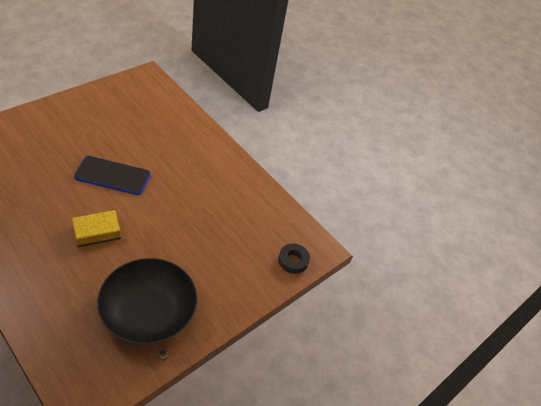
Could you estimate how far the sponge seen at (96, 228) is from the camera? Depth: 1.13 meters.
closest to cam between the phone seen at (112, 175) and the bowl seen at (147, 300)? The bowl.
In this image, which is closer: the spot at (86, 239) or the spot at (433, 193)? The spot at (86, 239), it seems.
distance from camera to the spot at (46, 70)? It's about 2.40 meters away.
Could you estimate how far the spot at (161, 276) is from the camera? Approximately 1.10 meters.
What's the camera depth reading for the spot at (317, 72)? The depth is 2.68 meters.
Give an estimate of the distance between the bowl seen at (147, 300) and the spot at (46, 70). Straight line: 1.70 meters.
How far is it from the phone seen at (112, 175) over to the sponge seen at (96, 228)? Around 0.17 meters.
